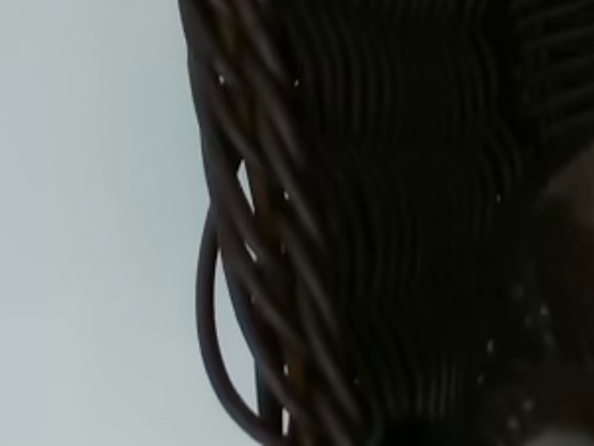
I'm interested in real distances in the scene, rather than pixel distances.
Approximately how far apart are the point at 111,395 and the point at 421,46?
0.110 meters

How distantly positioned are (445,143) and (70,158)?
0.308ft

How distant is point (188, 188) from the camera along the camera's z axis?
0.265 m

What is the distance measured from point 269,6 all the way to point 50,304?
13.3 centimetres

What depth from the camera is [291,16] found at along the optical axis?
0.170 m

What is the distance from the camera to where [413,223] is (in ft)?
0.639

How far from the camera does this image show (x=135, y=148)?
267 millimetres

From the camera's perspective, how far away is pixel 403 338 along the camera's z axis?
7.19 inches

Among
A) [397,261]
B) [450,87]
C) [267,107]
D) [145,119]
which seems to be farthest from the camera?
[145,119]

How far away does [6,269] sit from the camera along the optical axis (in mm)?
278

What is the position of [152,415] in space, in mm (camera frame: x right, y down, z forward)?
(-31, 42, 271)

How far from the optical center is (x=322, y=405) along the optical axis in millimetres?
163

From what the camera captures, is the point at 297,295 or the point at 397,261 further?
the point at 397,261

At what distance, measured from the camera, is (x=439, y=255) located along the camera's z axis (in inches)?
7.92

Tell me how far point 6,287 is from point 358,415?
0.136m

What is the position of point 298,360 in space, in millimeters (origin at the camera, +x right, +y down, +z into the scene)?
(0, 18, 164)

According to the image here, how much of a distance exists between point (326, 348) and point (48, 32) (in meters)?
0.136

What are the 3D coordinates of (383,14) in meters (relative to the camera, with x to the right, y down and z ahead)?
(0.015, -0.036, 0.203)

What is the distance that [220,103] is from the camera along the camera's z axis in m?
0.164

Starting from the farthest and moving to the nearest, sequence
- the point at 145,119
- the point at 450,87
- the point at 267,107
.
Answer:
the point at 145,119, the point at 450,87, the point at 267,107

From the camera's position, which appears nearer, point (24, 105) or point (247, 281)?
point (247, 281)

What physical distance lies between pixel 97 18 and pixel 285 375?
0.128m

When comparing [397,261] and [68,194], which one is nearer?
[397,261]
